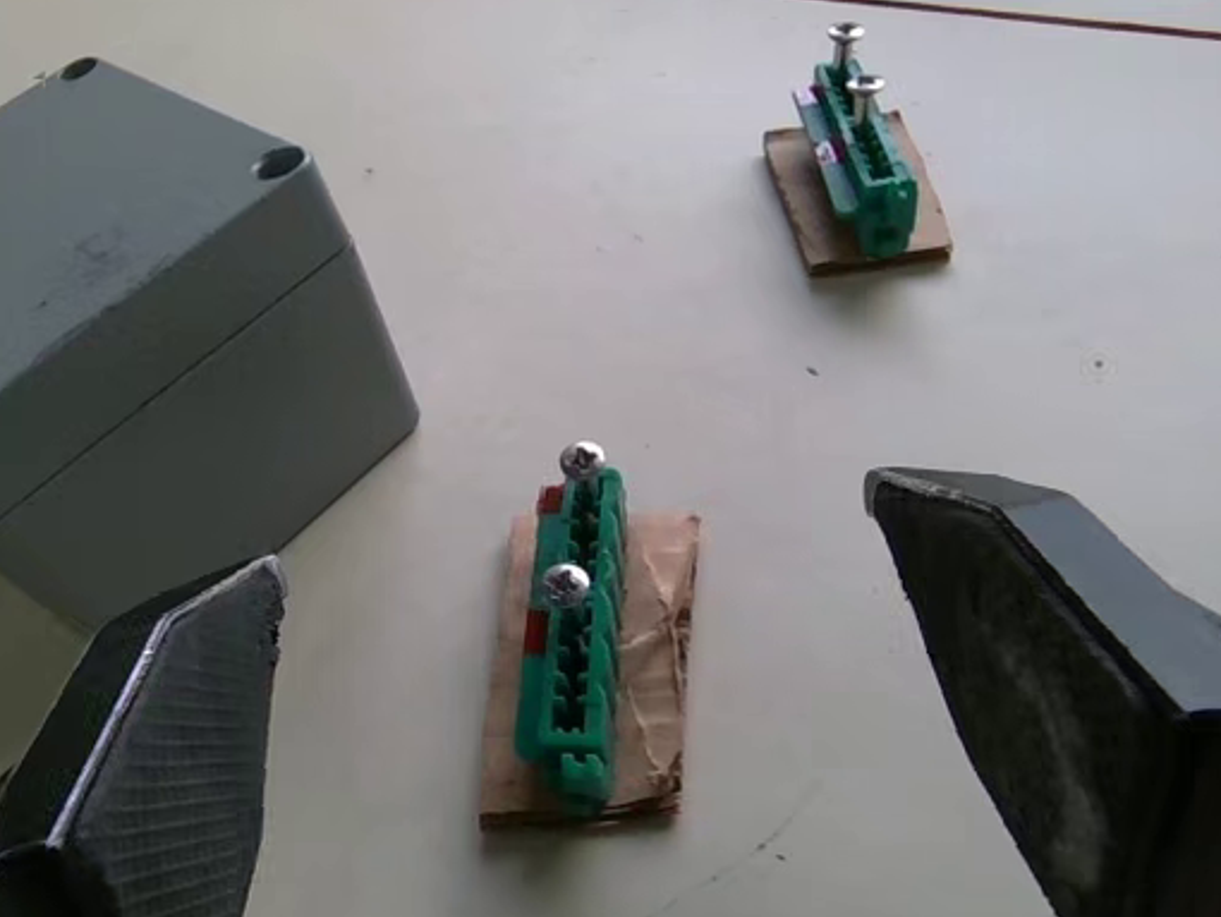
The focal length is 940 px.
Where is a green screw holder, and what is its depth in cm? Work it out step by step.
Location: (566, 714)
Opposite edges: (562, 799), (581, 443)
Apparent size = sqrt((581 - 562)^2 + (799 - 443)^2) = 357 px
Real size ≈ 5.0 cm
Depth = focal length * real size / apparent size = 940 * 5.0 / 357 = 13.2 cm
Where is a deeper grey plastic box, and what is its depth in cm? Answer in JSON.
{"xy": [92, 326], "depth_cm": 12.0}
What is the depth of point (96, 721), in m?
0.067
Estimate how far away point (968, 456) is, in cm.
14.5
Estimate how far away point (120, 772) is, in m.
0.065
